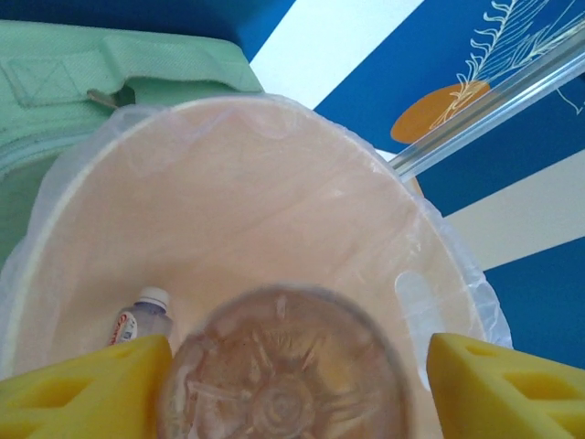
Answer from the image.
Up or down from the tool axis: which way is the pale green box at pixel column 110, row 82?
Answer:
It's up in the gripper's frame.
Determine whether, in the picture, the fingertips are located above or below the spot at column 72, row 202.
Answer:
The fingertips appear below the spot at column 72, row 202 in the picture.
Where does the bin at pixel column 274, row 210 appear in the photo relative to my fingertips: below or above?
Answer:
In the photo, the bin at pixel column 274, row 210 is above the fingertips.
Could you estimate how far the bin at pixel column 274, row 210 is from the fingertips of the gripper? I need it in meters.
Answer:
My estimate: 0.215 meters.
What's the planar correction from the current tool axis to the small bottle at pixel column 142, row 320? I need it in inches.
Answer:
Move the gripper 6.0 inches to the left and 6.8 inches down.
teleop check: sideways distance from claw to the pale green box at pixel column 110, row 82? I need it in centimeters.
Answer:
Roughly 11.7 centimeters to the left.
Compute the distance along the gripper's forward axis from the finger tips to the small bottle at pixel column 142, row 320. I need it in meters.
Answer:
Close to 0.207 meters.
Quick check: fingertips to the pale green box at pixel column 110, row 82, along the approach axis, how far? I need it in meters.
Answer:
0.167 meters forward.
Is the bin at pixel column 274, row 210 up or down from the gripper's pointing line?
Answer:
In the gripper frame, the vertical direction toward the bin at pixel column 274, row 210 is down.
